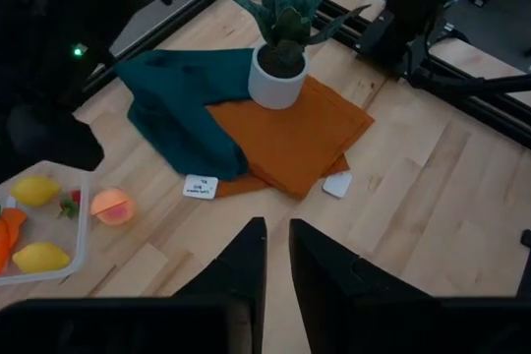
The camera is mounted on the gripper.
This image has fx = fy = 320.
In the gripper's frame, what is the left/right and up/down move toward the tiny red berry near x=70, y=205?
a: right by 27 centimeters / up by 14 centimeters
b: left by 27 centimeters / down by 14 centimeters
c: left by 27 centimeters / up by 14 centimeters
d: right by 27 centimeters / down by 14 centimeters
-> b
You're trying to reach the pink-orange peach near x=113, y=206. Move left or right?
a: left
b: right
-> a
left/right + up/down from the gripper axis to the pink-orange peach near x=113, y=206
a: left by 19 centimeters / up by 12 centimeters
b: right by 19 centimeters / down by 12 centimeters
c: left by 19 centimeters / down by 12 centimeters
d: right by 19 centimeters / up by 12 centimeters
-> c
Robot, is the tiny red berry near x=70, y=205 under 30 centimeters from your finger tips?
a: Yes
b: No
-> b
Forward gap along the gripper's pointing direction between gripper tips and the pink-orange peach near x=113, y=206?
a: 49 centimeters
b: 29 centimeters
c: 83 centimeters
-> b
